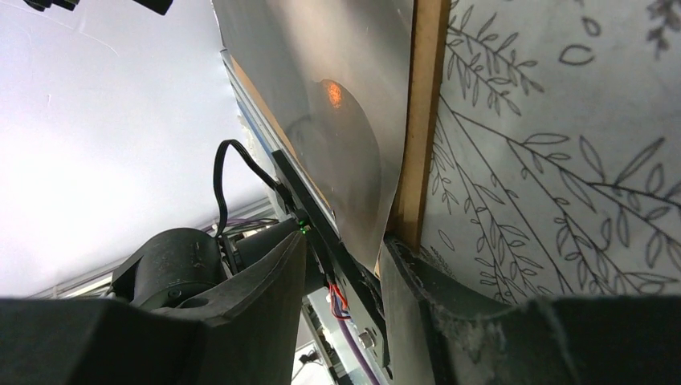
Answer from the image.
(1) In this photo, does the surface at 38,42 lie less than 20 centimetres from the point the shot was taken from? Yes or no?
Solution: no
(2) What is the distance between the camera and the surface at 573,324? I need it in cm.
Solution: roughly 3.2 centimetres
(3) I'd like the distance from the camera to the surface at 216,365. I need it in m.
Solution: roughly 0.054 metres
